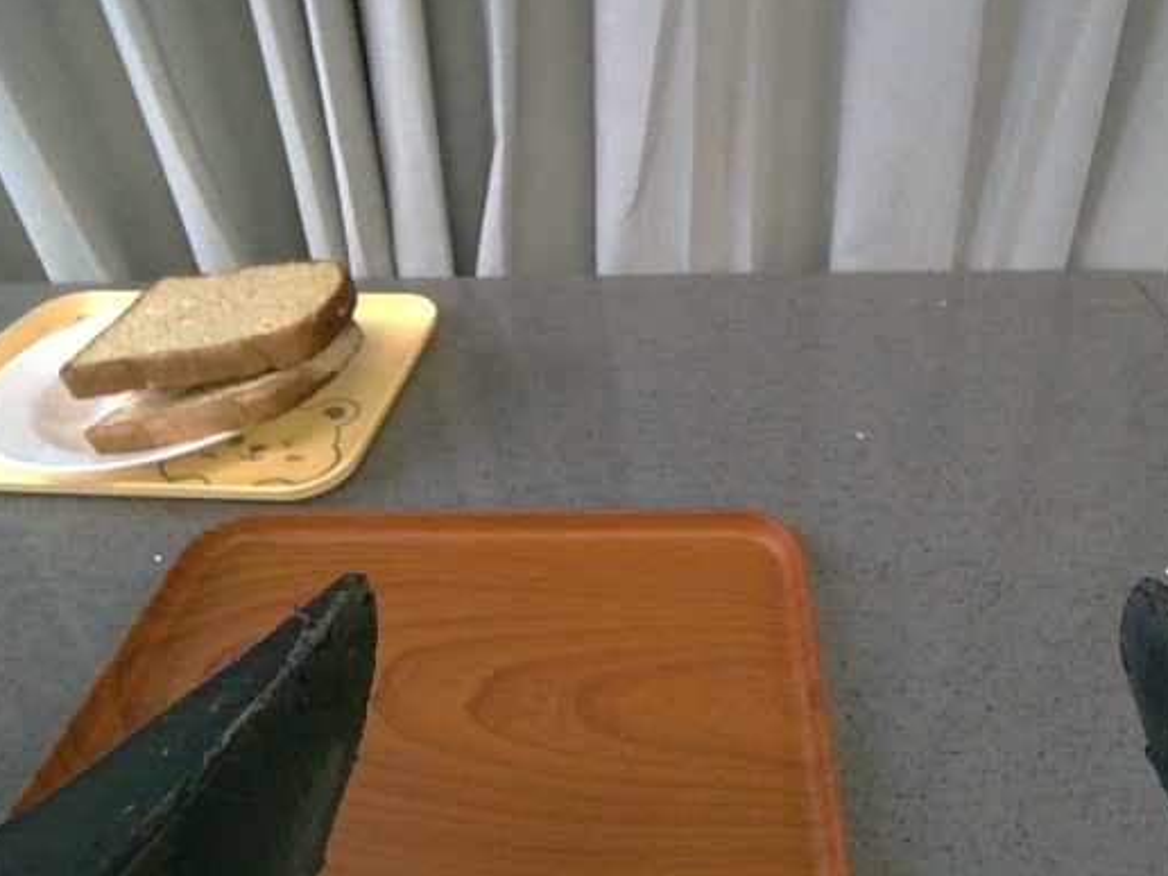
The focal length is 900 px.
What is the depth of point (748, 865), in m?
0.315
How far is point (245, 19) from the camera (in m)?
0.626
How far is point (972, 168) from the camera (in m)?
0.642
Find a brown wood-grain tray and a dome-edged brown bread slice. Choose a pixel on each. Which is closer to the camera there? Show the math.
Brown wood-grain tray: at (596, 750), depth ≈ 35.4 cm
Dome-edged brown bread slice: at (193, 331), depth ≈ 49.6 cm
Comparison: 35.4 < 49.6
Closer to the camera: brown wood-grain tray
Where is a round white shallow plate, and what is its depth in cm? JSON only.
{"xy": [28, 422], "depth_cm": 55.2}
